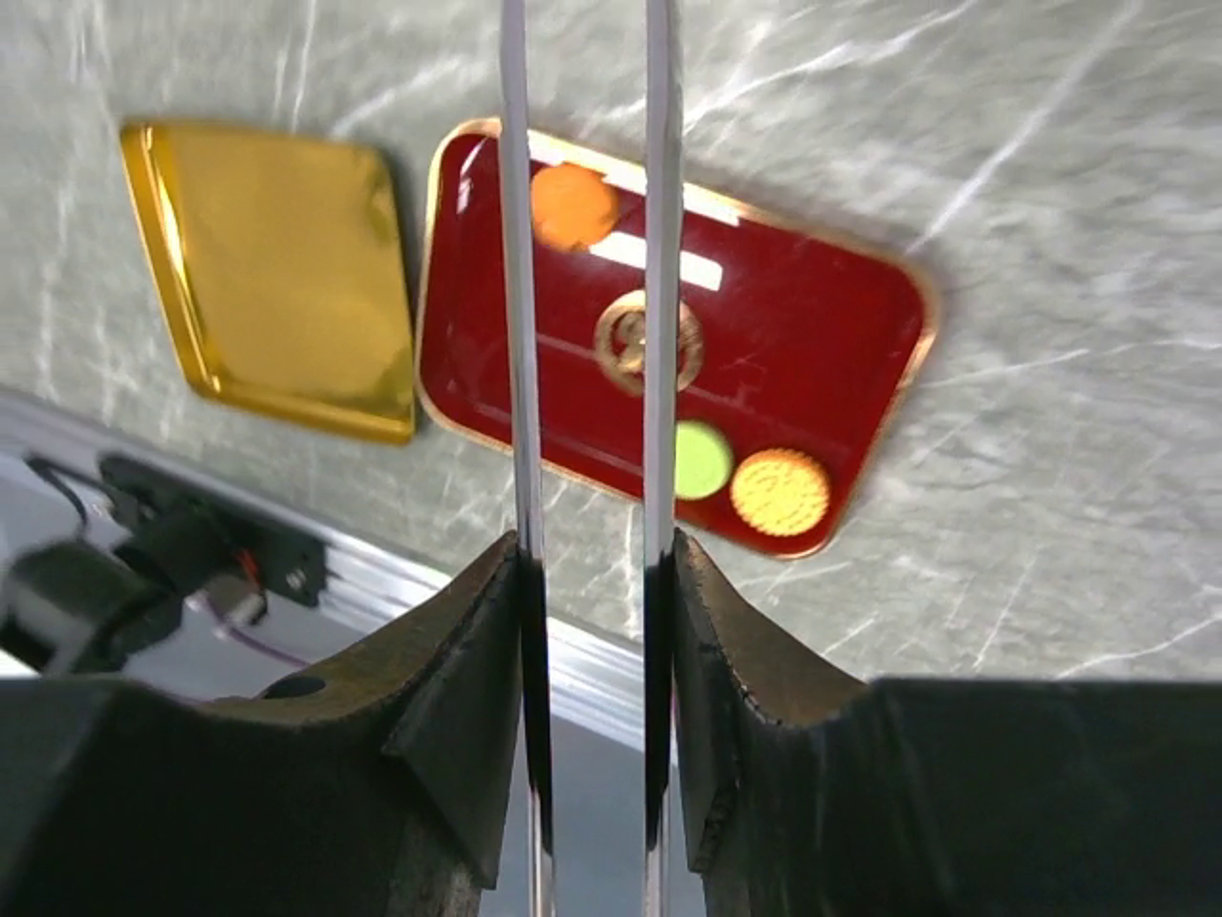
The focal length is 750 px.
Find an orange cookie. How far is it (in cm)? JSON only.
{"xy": [575, 205], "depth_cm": 34.9}
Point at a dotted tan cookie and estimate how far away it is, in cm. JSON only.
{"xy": [778, 488], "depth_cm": 38.0}
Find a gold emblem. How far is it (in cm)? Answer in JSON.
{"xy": [621, 325], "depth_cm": 37.8}
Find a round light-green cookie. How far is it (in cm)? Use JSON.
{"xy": [701, 449], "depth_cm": 38.8}
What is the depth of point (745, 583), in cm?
43.6
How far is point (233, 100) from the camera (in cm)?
39.2
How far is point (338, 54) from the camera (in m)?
0.36
